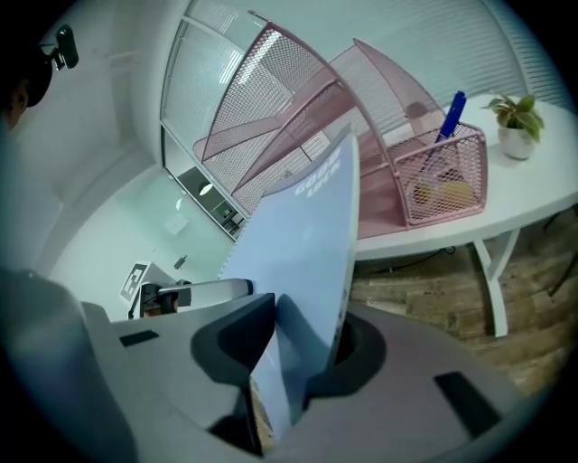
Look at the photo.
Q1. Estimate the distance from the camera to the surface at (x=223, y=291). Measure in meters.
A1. 0.115 metres

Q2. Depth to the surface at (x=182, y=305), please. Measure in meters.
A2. 0.099 metres

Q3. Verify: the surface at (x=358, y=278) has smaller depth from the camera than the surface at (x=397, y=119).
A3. No

